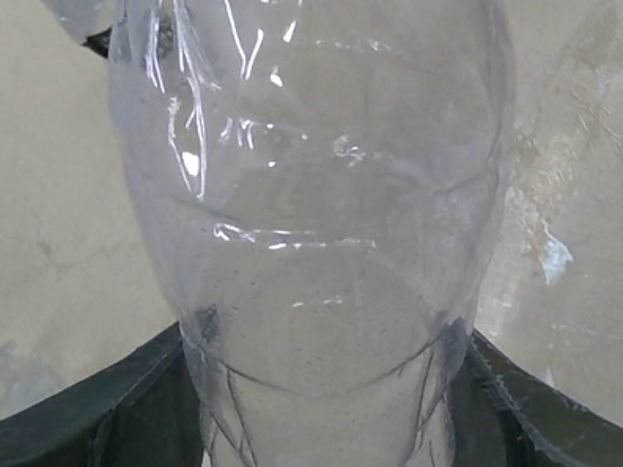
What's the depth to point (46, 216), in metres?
About 0.460 m.
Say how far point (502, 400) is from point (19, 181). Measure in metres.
About 0.470 m.
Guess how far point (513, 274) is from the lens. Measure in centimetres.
About 31.8 cm.
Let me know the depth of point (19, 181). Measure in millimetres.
About 483 mm.
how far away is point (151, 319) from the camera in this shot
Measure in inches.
About 15.6 in.
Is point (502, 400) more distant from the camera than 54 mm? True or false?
True.
